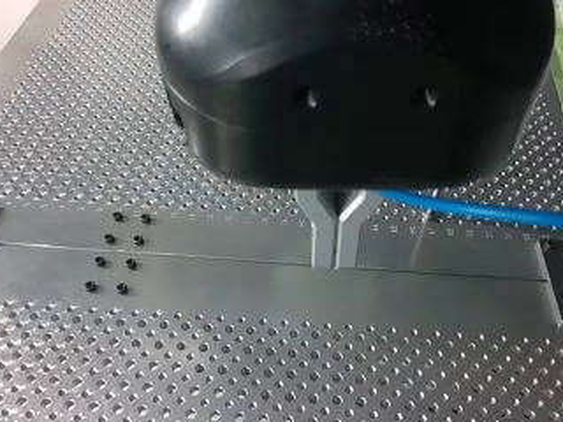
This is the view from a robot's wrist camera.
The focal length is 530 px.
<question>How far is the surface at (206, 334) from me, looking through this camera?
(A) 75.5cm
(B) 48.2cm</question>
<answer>B</answer>
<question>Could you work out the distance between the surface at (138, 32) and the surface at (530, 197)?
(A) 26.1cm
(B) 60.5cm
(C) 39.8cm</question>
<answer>B</answer>
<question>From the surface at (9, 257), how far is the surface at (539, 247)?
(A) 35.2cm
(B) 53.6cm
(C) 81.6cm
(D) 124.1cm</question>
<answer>B</answer>
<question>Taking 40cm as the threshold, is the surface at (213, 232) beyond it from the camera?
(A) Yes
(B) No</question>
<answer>A</answer>
